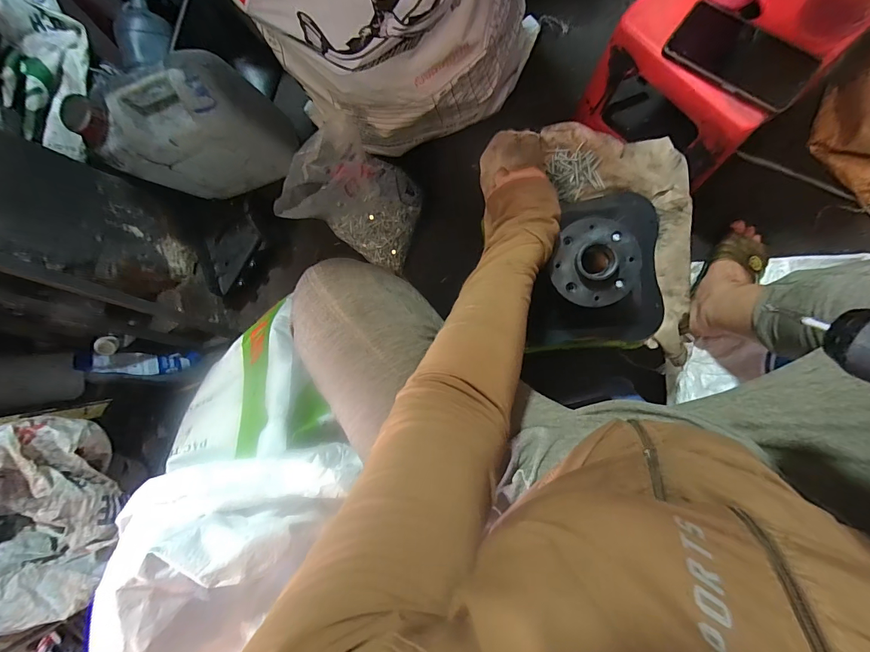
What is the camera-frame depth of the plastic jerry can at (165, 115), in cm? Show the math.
Opposite edges: (62, 121), (291, 121)
True span parallel to the image plane ≈ 40.8 cm
Apparent span = 291 − 62 = 229 px
Focal length ≈ 390 px
Distance = focal length × true span ÷ apparent span = 390 × 40.8 ÷ 229 = 69.5 cm
